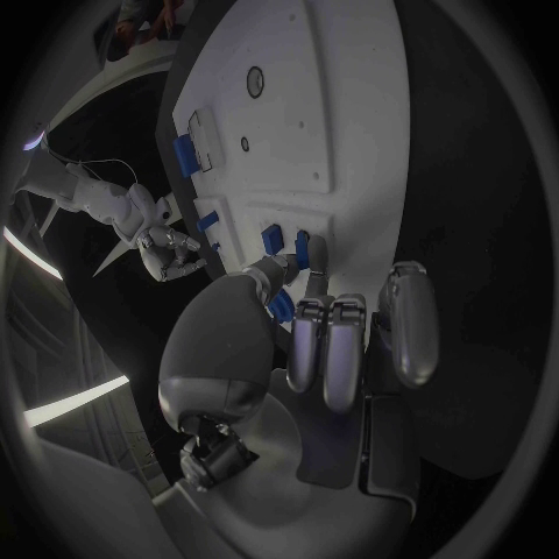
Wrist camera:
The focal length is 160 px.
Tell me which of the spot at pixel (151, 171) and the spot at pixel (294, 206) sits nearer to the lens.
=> The spot at pixel (294, 206).
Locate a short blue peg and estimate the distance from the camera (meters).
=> (301, 246), 0.130 m
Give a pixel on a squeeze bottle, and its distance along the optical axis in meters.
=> No squeeze bottle in this image.
